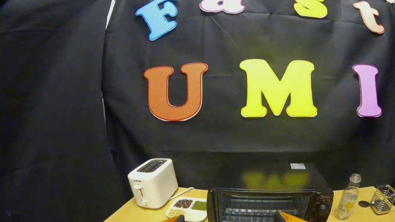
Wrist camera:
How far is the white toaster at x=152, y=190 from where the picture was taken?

58.6 cm

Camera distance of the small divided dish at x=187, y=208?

56.9 cm

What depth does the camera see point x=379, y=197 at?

31.8 cm

